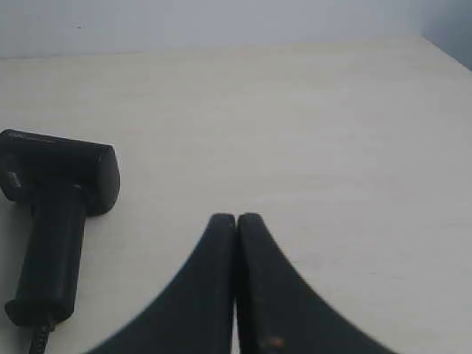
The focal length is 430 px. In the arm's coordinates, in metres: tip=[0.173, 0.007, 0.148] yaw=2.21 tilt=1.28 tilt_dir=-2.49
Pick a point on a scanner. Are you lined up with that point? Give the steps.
Scanner: pixel (51, 211)
Spot straight below the gripper: below the image
Error right in the image ≈ -0.138 m
Error up in the image ≈ 0.146 m
Image right, in the arm's axes = (cos(yaw), sin(yaw)) = (cos(2.21), sin(2.21)) = (-0.597, 0.803)
Image up, in the arm's axes = (-sin(yaw), cos(yaw)) = (-0.803, -0.597)
Move = error right × image right + error up × image up = -0.138 × (-0.597, 0.803) + 0.146 × (-0.803, -0.597) = (-0.035, -0.198) m
New position = tip + move = (0.173, 0.007) + (-0.035, -0.198) = (0.138, -0.191) m
Distance to move = √((-0.035)² + (-0.198)²) = 0.201 m
Lined up (within 0.02 m)? 0.201 ≥ 0.02, so no
